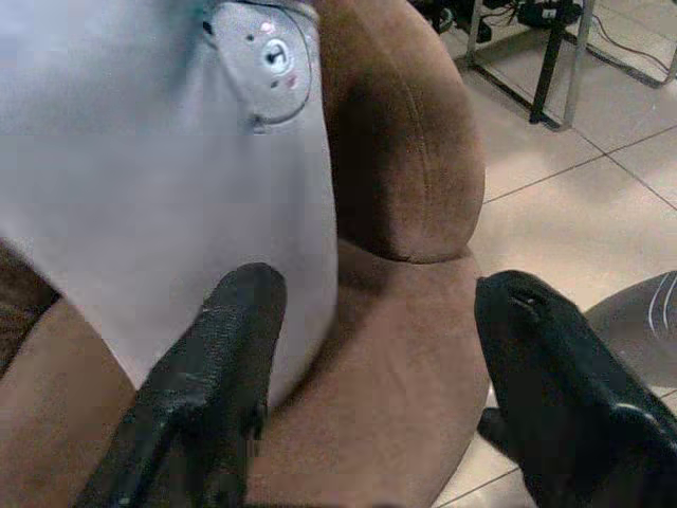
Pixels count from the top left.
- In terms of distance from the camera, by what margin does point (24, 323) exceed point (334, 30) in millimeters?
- Around 142 mm
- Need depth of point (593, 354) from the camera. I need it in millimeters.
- Around 67 mm
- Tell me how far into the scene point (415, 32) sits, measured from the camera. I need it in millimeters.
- Around 452 mm
